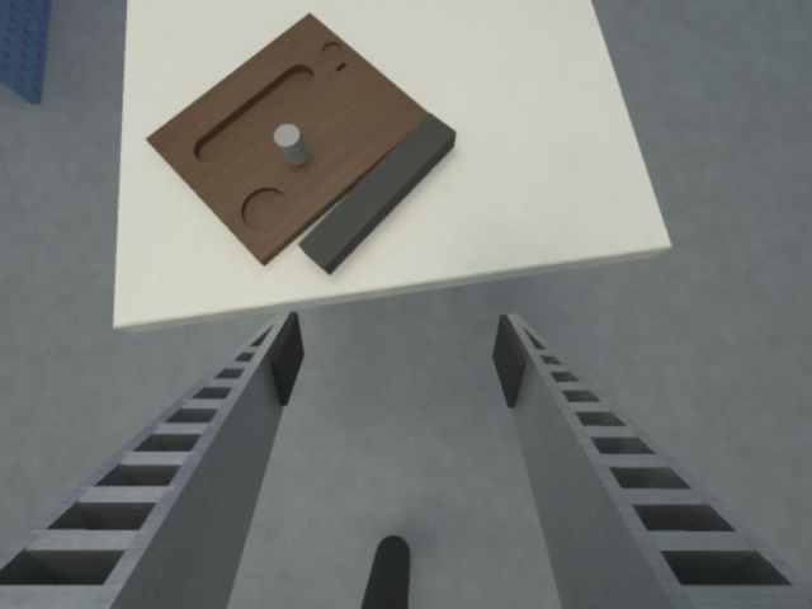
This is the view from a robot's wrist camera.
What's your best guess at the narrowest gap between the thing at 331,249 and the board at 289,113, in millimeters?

5

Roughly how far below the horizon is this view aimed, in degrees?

77

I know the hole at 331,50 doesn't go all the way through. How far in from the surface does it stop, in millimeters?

3

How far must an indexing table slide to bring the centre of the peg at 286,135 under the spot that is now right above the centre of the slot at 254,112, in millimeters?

65

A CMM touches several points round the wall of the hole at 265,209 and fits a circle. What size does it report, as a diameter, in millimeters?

44

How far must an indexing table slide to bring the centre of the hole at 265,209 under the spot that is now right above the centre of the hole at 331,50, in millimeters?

183

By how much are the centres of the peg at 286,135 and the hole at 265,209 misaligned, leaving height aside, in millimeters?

61

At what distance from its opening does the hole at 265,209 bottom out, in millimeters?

6

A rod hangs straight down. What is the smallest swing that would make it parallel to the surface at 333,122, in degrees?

90

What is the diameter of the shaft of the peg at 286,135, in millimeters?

22

